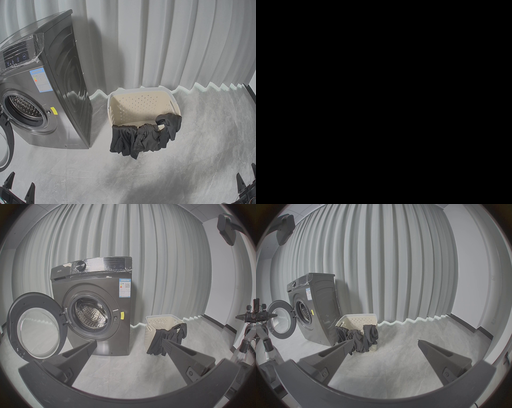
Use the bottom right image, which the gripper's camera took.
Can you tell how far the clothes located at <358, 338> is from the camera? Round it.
~51 cm

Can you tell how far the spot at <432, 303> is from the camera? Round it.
~112 cm

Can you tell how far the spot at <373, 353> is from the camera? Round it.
~64 cm

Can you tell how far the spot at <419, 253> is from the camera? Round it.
~81 cm

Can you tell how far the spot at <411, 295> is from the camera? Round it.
~109 cm

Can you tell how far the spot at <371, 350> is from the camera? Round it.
~64 cm

